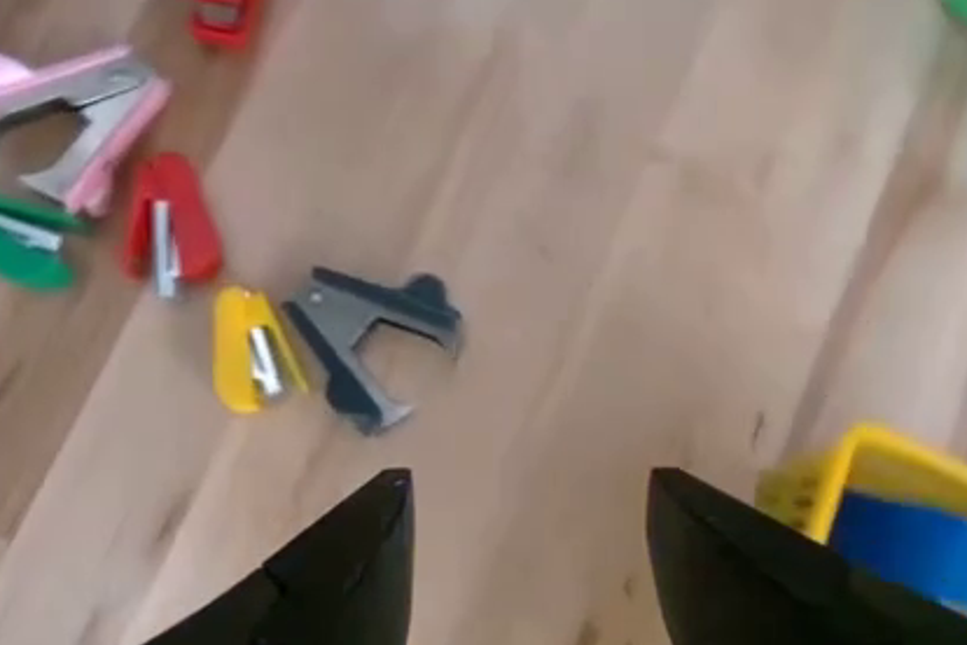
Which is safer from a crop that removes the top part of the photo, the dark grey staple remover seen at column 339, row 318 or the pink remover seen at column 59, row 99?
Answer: the dark grey staple remover
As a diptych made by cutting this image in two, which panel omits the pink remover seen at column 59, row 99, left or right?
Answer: right
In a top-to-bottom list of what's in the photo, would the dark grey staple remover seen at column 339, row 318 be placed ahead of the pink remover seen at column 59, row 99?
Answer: no
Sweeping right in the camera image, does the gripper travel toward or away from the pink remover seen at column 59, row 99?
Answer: away from
